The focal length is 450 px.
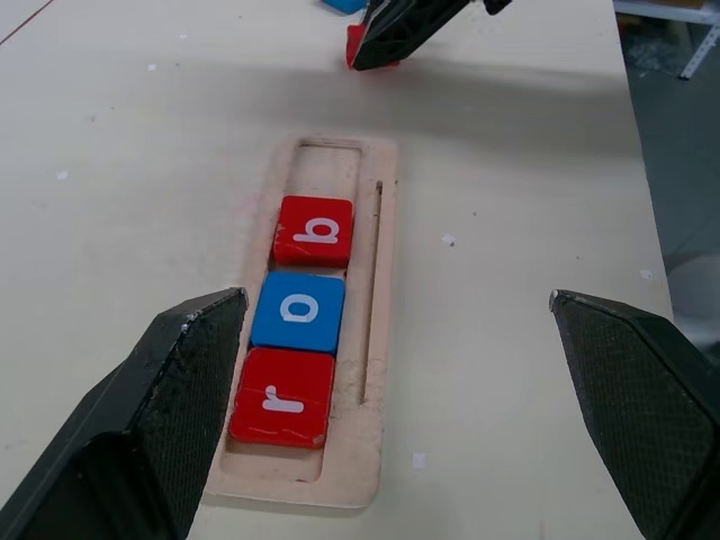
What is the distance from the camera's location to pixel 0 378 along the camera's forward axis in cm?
15.1

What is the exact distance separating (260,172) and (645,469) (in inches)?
7.22

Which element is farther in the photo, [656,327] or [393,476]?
[393,476]

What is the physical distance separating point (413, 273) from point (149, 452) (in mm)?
135

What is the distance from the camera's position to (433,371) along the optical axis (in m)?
0.161

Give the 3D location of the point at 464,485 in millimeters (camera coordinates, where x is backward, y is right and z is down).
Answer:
(-141, 33, 69)

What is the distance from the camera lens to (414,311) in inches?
6.82

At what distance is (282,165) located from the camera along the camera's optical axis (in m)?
0.210

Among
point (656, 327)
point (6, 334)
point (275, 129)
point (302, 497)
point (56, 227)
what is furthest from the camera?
point (275, 129)

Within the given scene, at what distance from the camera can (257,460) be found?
14.1cm

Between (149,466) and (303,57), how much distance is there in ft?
0.826

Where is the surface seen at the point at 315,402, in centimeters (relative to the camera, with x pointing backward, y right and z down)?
(-14.6, -1.5, 4.3)

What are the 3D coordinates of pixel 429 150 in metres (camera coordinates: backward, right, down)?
(-0.222, 0.035, -0.061)

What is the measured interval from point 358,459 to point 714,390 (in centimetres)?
10.4

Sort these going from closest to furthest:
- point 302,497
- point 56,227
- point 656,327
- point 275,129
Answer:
1. point 656,327
2. point 302,497
3. point 56,227
4. point 275,129

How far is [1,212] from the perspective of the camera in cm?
19.0

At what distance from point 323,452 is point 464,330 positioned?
0.226 feet

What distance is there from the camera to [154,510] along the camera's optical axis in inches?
2.48

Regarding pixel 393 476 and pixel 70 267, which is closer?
pixel 393 476

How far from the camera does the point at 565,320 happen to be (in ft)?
0.323

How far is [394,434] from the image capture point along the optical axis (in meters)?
0.148

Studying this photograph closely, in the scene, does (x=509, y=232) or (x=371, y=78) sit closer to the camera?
(x=509, y=232)

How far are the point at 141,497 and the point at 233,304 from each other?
4.4 cm
